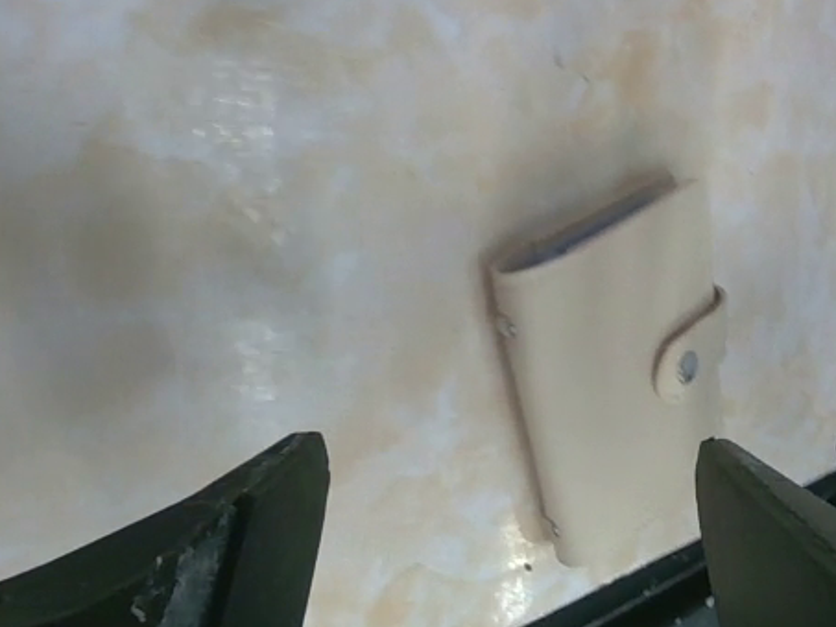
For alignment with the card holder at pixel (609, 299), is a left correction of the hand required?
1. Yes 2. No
2. No
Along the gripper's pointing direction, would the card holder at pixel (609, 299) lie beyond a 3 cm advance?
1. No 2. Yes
2. Yes
